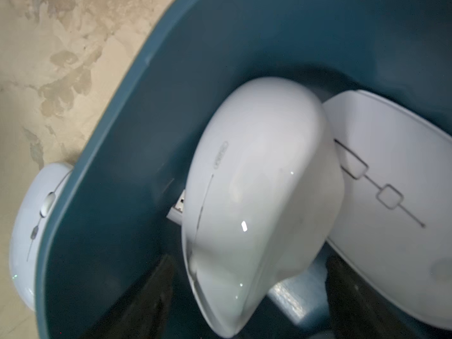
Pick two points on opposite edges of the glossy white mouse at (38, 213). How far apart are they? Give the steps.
True span ≈ 9.1 cm
Edges: (17, 291), (52, 163)
Apparent span = √((52 - 17)² + (291 - 163)²) = 133 px
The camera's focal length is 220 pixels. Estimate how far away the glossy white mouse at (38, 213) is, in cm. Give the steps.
Distance from the camera = focal length · true span / apparent span = 220 · 9.1 / 133 = 15.1 cm
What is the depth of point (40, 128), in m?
0.17
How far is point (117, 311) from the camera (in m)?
0.07
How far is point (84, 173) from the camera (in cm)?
7.4
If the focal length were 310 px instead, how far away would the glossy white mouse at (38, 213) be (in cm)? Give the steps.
Distance from the camera = focal length · true span / apparent span = 310 · 9.1 / 133 = 21.2 cm
